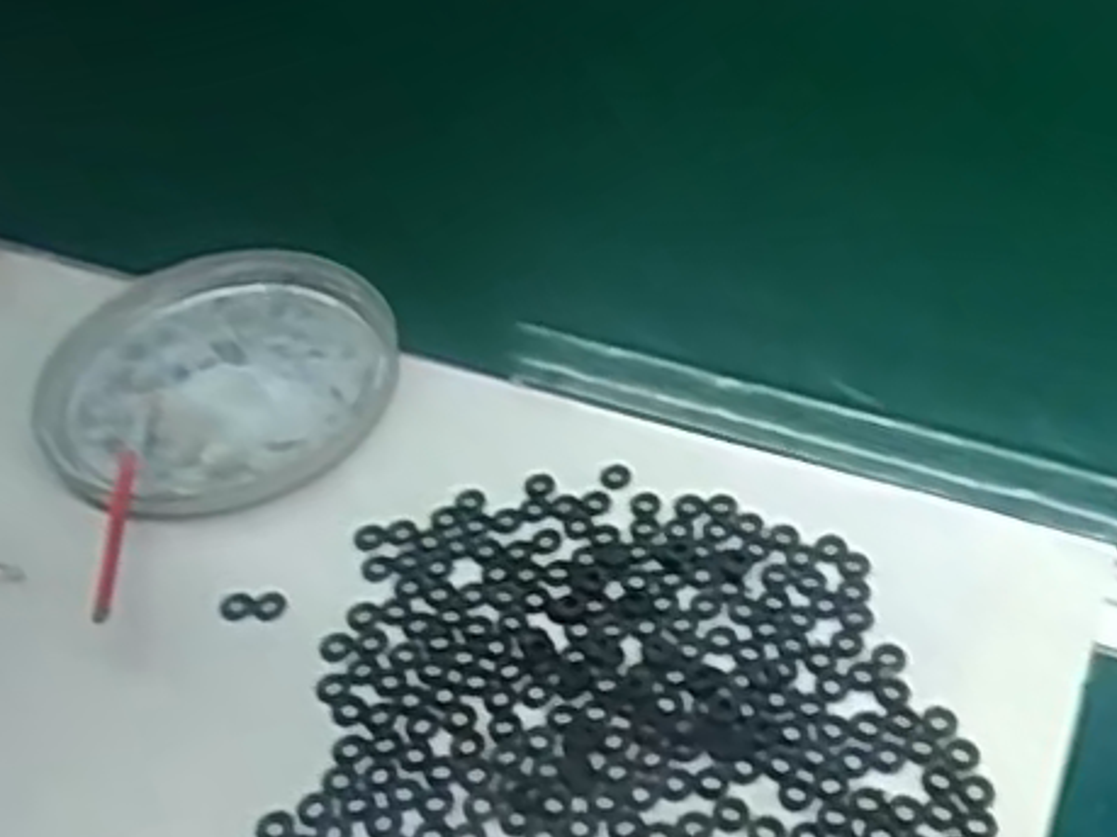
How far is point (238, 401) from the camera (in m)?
0.51
